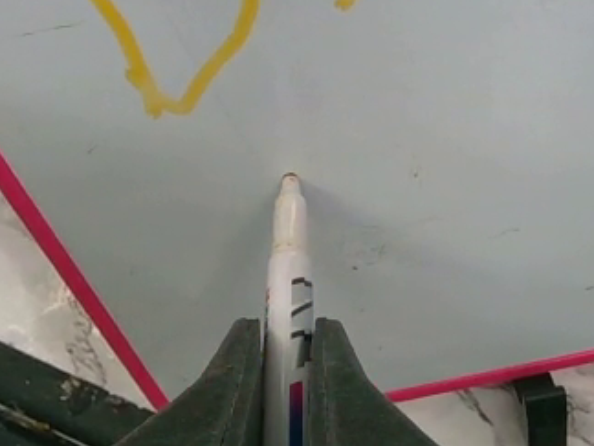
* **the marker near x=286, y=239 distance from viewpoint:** 16.4 centimetres
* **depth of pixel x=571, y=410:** 25.2 centimetres
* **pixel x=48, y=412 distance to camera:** 29.1 centimetres
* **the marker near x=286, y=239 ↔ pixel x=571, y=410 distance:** 14.7 centimetres
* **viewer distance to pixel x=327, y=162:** 18.3 centimetres
